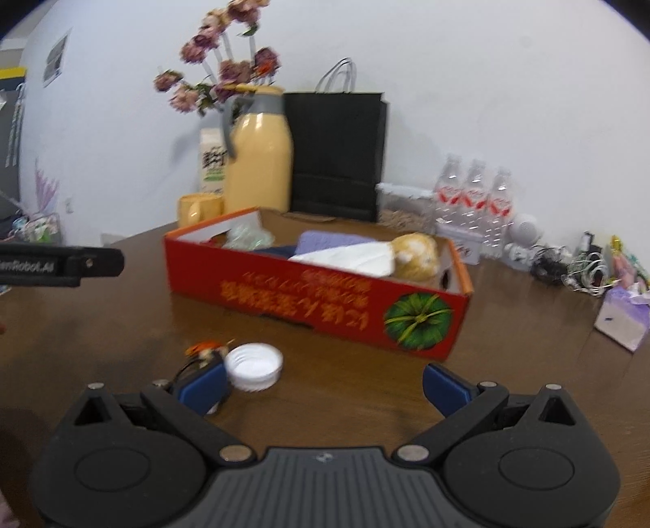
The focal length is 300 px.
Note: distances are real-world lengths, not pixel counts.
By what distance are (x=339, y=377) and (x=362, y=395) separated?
0.026m

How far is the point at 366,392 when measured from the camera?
22.2 cm

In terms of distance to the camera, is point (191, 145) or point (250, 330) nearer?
point (250, 330)

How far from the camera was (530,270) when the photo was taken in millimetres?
600

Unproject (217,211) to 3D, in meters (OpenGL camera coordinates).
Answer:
(-0.219, 0.167, -0.572)

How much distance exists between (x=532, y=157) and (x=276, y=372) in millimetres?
737

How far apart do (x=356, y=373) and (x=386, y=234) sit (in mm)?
271

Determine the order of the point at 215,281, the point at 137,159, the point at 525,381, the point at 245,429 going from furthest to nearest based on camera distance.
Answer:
the point at 137,159 > the point at 215,281 > the point at 525,381 > the point at 245,429

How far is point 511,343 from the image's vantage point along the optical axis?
0.302m

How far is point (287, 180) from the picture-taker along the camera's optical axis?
58.3 centimetres

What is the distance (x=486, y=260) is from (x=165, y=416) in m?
0.698

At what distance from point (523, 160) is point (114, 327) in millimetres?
835

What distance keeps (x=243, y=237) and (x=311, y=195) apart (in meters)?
0.304

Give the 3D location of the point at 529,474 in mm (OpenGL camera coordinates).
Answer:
(40, -36, -41)

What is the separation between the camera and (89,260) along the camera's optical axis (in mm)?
136

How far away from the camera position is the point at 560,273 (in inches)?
21.49

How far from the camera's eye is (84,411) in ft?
0.201

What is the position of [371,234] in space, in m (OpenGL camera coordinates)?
(0.071, 0.091, -0.460)

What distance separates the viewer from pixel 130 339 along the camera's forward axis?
0.799 feet

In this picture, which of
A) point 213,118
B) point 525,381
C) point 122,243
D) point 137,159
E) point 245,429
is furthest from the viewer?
point 137,159

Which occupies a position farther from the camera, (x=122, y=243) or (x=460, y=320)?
(x=122, y=243)

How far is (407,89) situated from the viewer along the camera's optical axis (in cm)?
58.6

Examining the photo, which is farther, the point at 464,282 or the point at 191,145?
the point at 191,145
